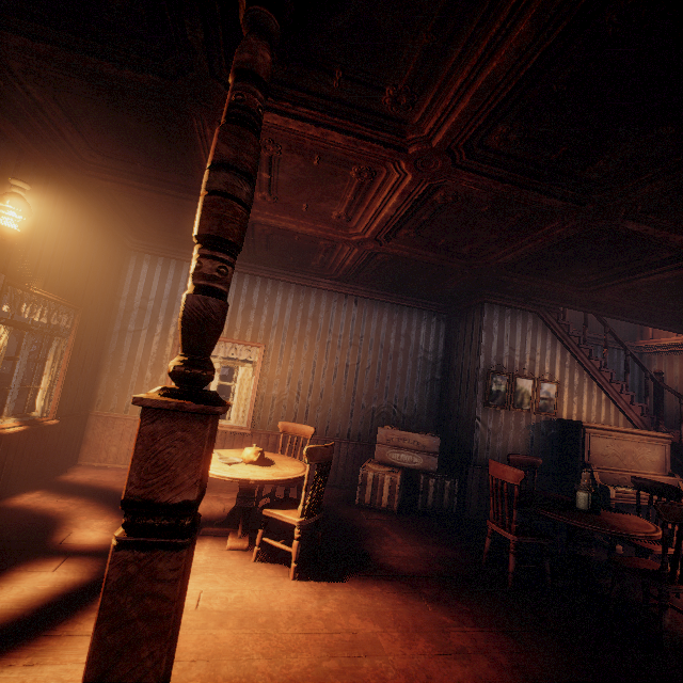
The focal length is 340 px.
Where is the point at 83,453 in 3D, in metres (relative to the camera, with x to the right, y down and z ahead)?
(-4.27, 1.85, 5.66)

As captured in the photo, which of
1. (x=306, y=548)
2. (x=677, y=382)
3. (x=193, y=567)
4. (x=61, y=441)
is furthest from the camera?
(x=677, y=382)

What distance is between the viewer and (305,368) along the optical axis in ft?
21.9

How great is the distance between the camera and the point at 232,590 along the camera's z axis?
290 cm

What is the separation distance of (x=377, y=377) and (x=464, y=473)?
7.73 ft

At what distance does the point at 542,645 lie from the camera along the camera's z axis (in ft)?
9.06

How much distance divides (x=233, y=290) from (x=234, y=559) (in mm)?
4555

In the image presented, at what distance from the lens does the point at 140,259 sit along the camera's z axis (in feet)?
20.4

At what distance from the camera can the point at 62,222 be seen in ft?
14.1

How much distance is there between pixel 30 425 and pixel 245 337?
3.24 metres

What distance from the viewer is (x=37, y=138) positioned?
11.6ft

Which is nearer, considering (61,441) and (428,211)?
(428,211)

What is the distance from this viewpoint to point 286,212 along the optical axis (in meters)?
4.43

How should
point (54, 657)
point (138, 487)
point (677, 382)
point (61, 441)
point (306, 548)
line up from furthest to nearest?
1. point (677, 382)
2. point (61, 441)
3. point (306, 548)
4. point (54, 657)
5. point (138, 487)

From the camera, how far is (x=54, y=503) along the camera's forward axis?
4.08m

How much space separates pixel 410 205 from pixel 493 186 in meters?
0.88

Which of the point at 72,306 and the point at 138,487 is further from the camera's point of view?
the point at 72,306

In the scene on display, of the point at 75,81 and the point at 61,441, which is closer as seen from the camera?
the point at 75,81

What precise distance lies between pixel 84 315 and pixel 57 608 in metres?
4.04

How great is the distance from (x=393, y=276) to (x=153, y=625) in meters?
5.62

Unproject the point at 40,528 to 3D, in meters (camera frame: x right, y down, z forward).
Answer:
(-3.05, 1.89, 3.45)

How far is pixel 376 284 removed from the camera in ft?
22.2

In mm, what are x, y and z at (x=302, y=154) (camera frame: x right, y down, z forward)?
(-372, -1788, 3260)
